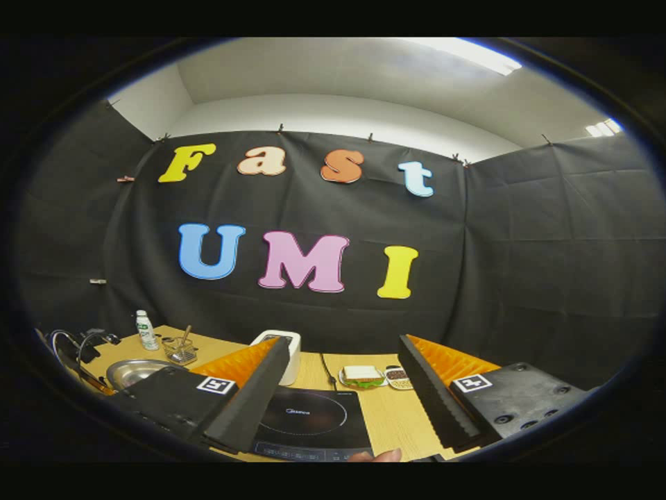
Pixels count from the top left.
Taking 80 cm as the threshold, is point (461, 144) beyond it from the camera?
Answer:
Yes
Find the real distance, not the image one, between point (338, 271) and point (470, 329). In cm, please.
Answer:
73.2 cm
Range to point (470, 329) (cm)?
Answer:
78.6 cm
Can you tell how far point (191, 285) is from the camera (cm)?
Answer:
81.1 cm
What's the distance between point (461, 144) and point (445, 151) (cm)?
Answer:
20.9 cm
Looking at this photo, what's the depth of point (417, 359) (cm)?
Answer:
9.5 cm
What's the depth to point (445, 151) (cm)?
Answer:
98.4 cm
